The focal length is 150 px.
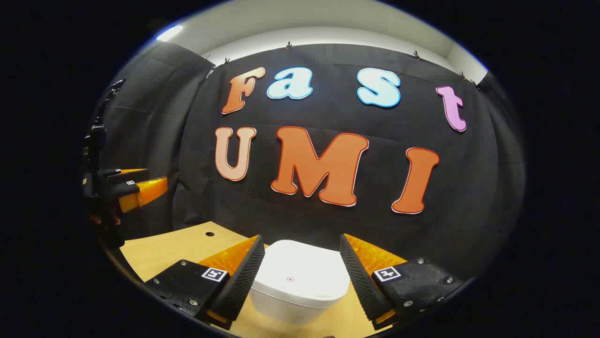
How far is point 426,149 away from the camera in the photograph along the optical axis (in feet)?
1.311

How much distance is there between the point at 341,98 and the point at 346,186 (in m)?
0.377

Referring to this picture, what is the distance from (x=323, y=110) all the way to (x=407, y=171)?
404 millimetres

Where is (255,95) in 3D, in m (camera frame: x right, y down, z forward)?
(-0.227, -0.433, 0.627)

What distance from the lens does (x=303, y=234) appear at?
60.0 centimetres

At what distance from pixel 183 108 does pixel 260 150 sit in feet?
2.071

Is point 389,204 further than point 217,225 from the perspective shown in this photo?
No

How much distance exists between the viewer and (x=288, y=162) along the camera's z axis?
586 mm

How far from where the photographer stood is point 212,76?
2.199 ft

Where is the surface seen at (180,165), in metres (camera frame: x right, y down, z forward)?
(-0.712, -0.046, 0.671)

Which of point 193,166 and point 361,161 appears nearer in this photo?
point 361,161

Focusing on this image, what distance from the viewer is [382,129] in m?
0.457

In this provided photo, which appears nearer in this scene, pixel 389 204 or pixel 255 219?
pixel 389 204

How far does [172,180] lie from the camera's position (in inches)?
25.18

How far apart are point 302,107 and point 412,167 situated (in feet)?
1.633

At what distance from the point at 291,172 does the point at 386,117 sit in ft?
1.440

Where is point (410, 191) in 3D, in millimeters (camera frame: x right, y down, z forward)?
(402, 79, 439)

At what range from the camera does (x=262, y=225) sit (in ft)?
2.204

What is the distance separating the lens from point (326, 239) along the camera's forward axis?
22.28 inches

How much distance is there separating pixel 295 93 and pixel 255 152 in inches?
13.57

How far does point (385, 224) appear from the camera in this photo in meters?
0.481
